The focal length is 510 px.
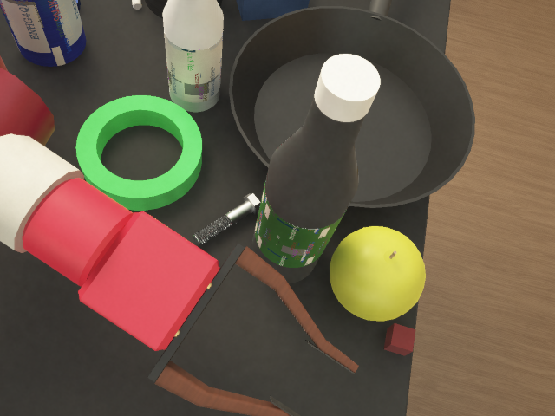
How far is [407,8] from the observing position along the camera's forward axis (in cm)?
62.3

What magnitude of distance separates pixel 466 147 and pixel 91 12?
415 mm

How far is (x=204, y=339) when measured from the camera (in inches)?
16.29

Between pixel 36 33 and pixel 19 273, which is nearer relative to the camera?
pixel 19 273

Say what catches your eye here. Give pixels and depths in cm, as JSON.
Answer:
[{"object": "cube", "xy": [400, 339], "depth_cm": 41.6}, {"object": "bolt", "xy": [229, 219], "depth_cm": 44.9}, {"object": "bottle", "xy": [315, 170], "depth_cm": 29.9}]

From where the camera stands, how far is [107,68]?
1.717 ft

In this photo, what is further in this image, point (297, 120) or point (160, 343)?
point (297, 120)

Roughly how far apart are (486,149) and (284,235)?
135.2cm

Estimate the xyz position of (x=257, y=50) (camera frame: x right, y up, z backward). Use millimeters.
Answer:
(-20, 159, -517)

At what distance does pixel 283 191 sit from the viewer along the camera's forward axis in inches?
12.61

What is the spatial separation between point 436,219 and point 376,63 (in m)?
0.921

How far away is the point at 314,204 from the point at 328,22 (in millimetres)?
306

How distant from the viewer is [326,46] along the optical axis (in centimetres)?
56.2

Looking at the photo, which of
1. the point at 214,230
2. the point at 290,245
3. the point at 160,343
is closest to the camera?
the point at 160,343

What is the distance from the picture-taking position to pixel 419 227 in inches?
19.16

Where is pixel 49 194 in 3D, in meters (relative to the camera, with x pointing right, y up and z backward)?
(-0.133, 0.008, -0.301)

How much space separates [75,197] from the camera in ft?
0.998

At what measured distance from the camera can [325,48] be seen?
563 mm
